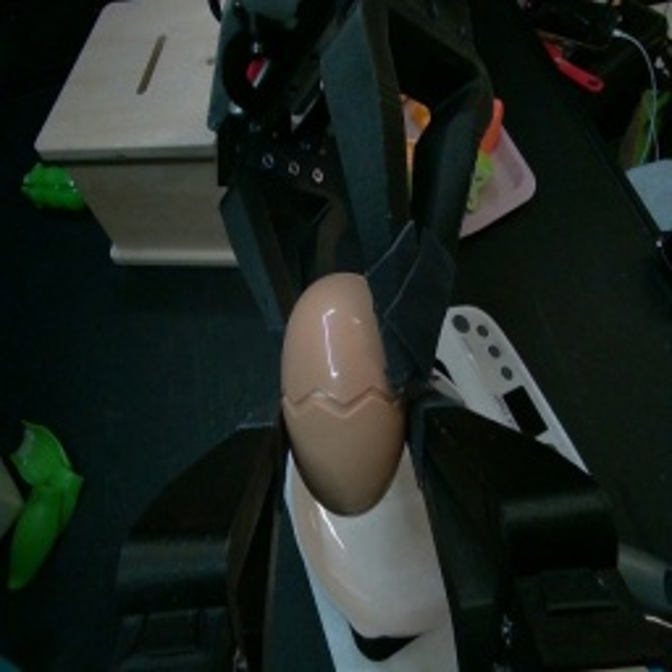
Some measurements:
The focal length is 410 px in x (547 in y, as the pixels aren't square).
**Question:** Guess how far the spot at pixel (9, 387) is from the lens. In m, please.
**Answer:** 0.365 m from the camera.

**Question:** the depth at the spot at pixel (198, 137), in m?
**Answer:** The depth is 0.312 m.

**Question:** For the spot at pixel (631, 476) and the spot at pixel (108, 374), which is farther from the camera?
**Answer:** That's the spot at pixel (108, 374).

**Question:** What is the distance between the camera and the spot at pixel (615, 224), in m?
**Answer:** The depth is 0.350 m.

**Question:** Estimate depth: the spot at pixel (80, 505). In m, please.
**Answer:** It's roughly 0.314 m from the lens.

